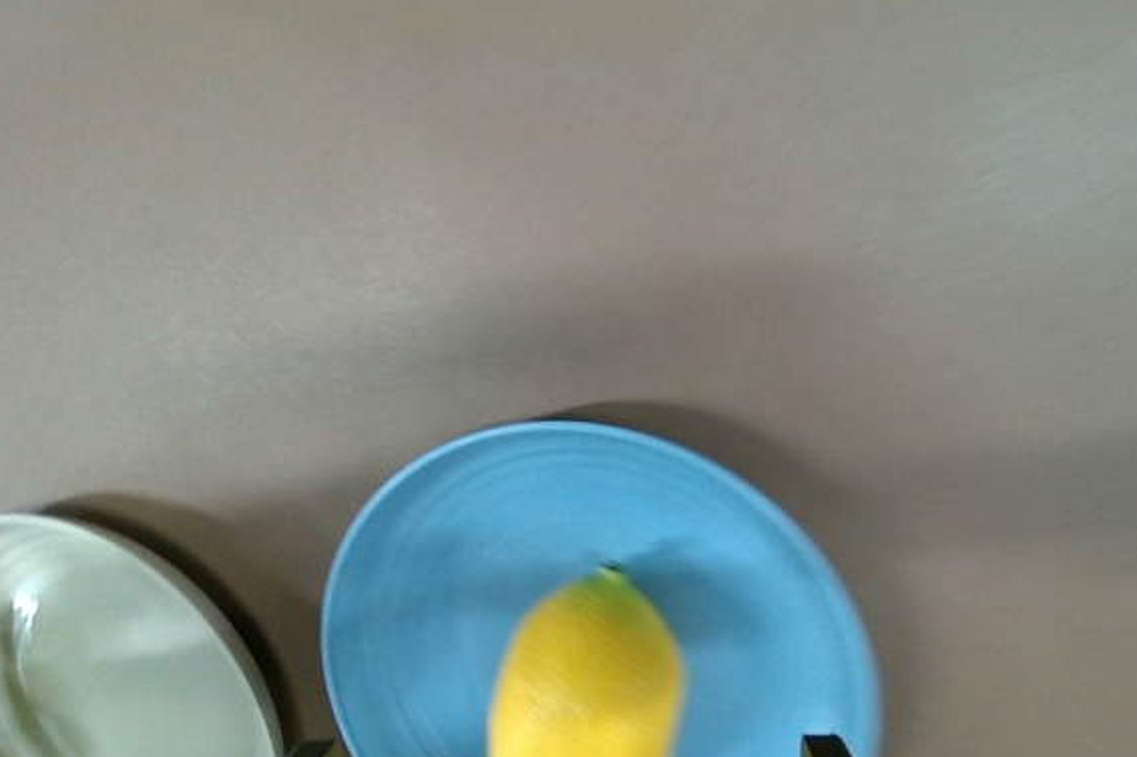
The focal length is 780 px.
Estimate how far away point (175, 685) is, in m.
0.346
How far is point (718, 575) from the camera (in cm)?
26.7
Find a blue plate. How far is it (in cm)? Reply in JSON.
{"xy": [782, 605], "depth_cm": 26.1}
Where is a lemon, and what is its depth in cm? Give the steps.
Position in the image: (585, 705)
Edge pixels: (498, 684), (678, 724)
Apparent size = √((678 - 498)² + (724 - 684)²) = 184 px
Physical size ≈ 5.9 cm
Depth = focal length × physical size / apparent size = 780 × 5.9 / 184 = 25.0 cm
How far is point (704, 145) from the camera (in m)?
0.240
